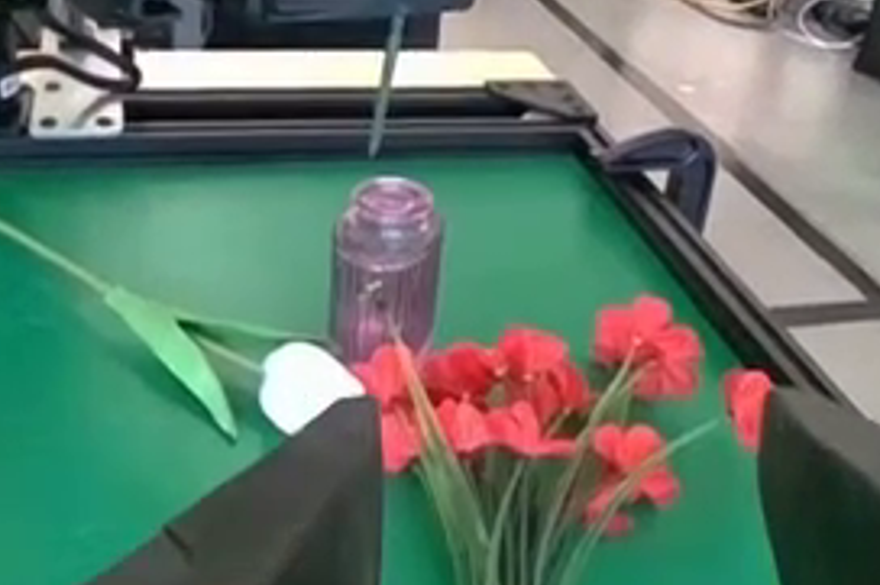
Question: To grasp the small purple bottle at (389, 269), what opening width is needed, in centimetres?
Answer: ~4.2 centimetres.

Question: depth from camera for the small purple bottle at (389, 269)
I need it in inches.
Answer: ~16.6 inches.

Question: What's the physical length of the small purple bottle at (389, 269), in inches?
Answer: ~2.7 inches.

